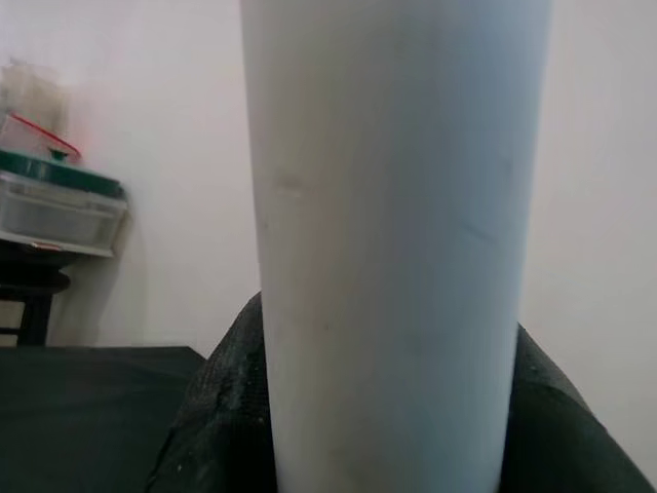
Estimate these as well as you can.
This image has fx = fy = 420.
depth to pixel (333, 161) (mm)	62
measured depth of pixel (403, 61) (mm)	56
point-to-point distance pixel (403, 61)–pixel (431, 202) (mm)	20
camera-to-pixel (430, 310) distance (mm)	67
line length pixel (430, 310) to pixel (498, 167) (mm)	24
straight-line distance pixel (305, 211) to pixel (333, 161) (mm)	9
